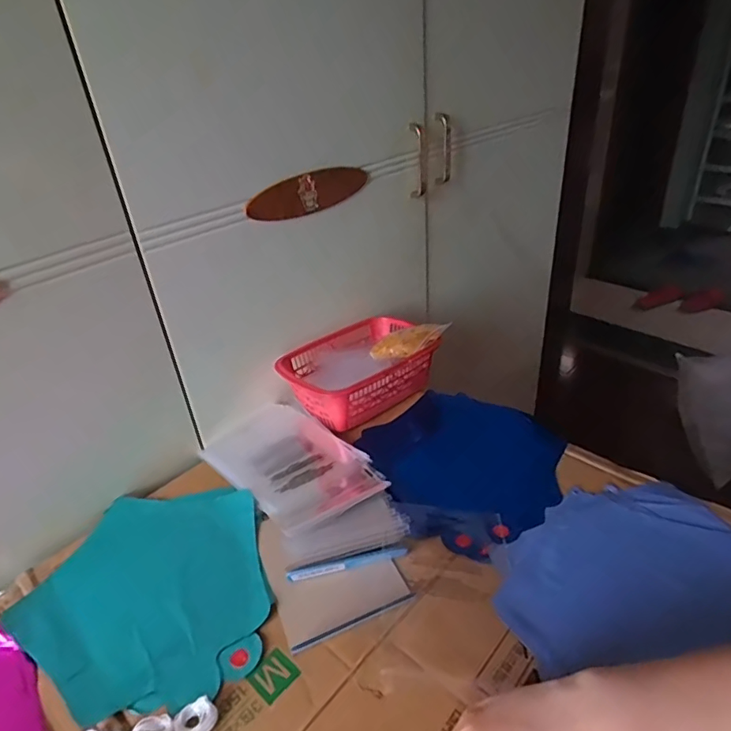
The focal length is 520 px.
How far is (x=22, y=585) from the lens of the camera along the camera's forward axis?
525 millimetres

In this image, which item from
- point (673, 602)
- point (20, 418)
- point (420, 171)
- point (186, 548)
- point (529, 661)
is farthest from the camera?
point (420, 171)

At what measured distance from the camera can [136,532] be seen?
0.567 m

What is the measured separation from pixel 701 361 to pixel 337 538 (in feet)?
7.336

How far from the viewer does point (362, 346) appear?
2.723 ft

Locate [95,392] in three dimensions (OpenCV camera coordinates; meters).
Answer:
(-0.337, 0.034, 0.649)

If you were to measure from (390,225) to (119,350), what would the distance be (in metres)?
0.451

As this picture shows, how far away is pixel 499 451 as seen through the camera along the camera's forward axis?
24.80 inches

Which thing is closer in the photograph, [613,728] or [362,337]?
[613,728]

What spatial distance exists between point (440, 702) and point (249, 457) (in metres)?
0.359

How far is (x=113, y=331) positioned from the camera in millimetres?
649

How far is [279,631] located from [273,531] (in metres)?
0.109

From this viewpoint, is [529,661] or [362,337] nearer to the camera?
[529,661]

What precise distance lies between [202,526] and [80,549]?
13.3 centimetres

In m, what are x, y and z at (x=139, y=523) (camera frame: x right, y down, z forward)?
(-0.251, 0.176, 0.577)

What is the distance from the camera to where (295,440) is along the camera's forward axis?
2.206 feet

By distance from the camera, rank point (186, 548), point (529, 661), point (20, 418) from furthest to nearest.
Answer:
point (20, 418)
point (186, 548)
point (529, 661)

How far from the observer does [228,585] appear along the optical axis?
0.498m

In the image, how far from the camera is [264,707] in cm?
40.3

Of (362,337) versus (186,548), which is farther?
(362,337)

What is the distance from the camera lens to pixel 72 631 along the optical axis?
46.9 cm

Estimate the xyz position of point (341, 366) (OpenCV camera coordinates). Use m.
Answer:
(-0.035, 0.002, 0.763)

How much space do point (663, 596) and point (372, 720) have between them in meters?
0.283
